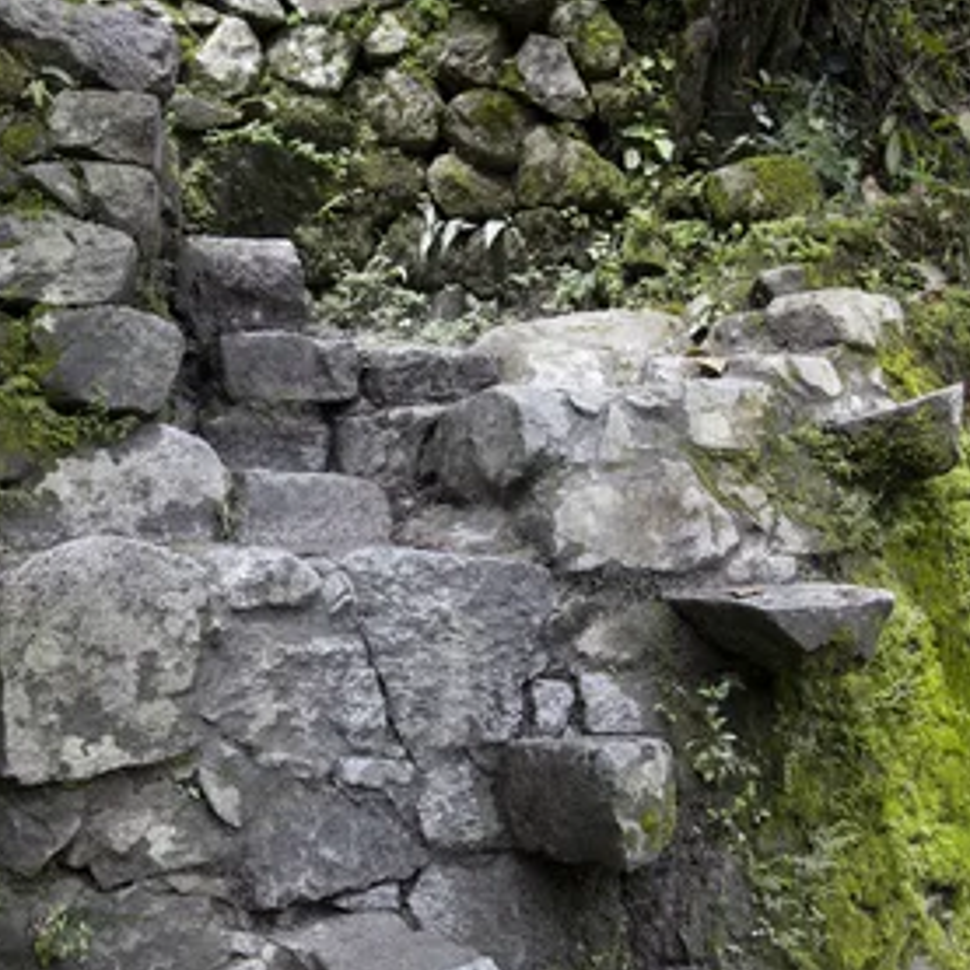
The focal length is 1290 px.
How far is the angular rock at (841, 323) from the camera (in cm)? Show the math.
Opposite edges: (764, 319), (904, 319)
Actual span ≈ 35.5 cm
Span in pixels = 904 - 764 = 140 px
Distance from the camera = focal length × actual span / span in pixels = 1290 × 35.5 / 140 = 327.1 cm
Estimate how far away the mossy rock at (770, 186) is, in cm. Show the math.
Opposite edges: (702, 195), (819, 182)
Actual span ≈ 34.8 cm
Span in pixels = √((819 - 702)² + (195 - 182)²) = 118 px
Distance from the camera = focal length × actual span / span in pixels = 1290 × 34.8 / 118 = 380.4 cm
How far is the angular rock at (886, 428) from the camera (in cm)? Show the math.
Opposite edges: (823, 433), (965, 396)
Actual span ≈ 33.4 cm
Span in pixels = √((965 - 823)² + (433 - 396)²) = 147 px
Distance from the camera = focal length × actual span / span in pixels = 1290 × 33.4 / 147 = 293.1 cm
